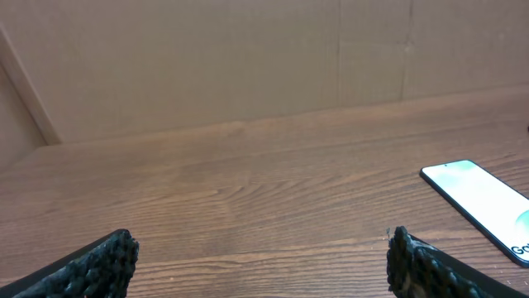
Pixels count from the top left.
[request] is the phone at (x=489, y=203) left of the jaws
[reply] No
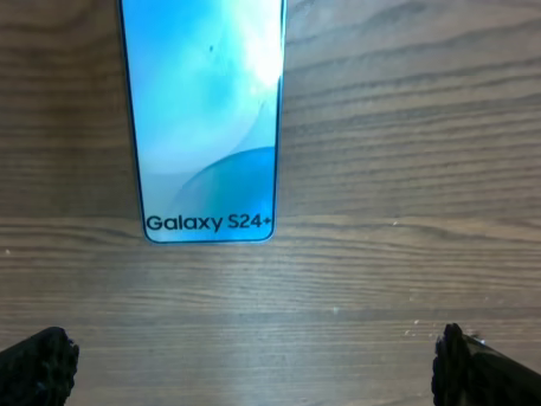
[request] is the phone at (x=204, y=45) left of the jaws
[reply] Yes
